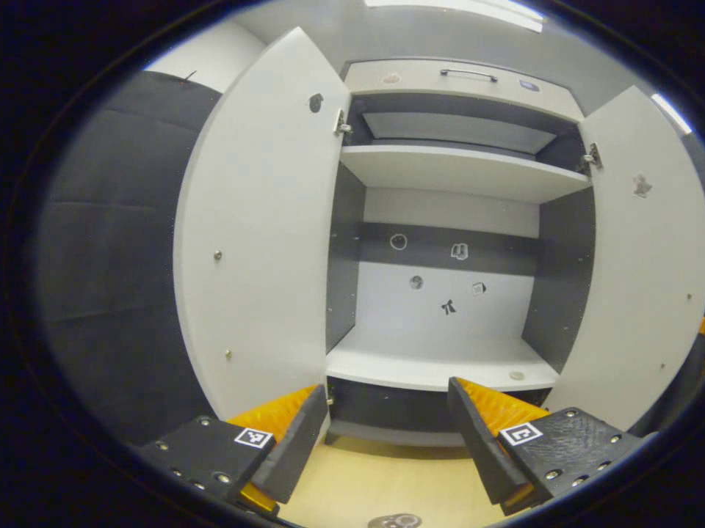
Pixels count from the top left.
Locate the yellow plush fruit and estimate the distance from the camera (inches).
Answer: No yellow plush fruit in this image.
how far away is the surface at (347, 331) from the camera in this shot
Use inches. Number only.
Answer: 23.3
